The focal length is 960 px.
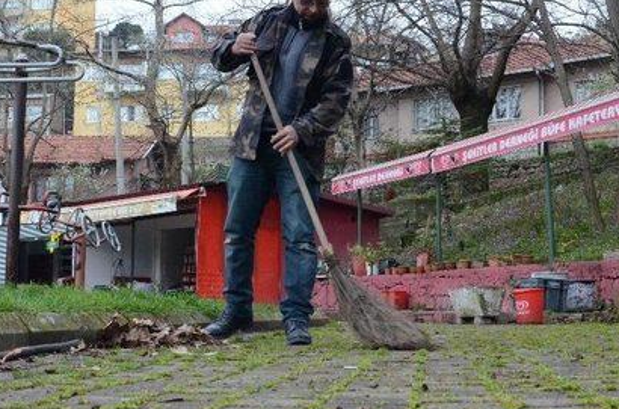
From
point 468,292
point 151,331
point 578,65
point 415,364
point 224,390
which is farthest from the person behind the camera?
point 578,65

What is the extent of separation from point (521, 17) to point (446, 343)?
1453cm

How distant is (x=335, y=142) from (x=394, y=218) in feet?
29.5

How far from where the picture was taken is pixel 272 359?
14.5 feet

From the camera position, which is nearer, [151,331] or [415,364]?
[415,364]

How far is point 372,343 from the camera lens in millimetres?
5041

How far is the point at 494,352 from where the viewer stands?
4932mm

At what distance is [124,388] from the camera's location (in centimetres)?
323

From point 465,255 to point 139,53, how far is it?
114ft

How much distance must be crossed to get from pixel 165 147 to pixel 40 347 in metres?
24.2

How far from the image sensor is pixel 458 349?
5.14 m

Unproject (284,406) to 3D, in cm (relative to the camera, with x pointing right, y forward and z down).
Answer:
(-7, 271, 57)

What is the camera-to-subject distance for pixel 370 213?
2461 centimetres

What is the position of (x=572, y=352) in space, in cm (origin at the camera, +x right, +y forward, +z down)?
(131, 483, 74)

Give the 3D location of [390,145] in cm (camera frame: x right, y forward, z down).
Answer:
(293, 3503, -214)

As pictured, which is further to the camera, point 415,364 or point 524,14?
point 524,14

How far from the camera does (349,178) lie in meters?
17.6

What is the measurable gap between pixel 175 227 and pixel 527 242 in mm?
11572

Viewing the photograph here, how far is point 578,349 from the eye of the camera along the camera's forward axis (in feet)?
16.7

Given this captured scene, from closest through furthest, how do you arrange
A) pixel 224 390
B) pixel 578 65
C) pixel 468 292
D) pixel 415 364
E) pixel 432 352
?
1. pixel 224 390
2. pixel 415 364
3. pixel 432 352
4. pixel 468 292
5. pixel 578 65

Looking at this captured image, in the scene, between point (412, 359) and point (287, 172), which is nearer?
point (412, 359)

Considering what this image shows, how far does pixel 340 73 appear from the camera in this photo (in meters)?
5.52

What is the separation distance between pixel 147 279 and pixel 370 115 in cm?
1118
